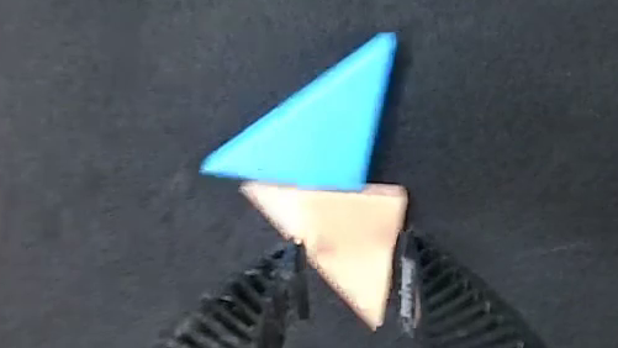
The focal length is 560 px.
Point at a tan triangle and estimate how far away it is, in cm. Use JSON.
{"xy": [347, 230], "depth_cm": 12.9}
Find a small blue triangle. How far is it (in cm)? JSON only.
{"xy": [313, 141], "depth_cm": 11.8}
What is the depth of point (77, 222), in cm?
13.6
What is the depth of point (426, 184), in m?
0.131
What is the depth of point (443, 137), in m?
0.127
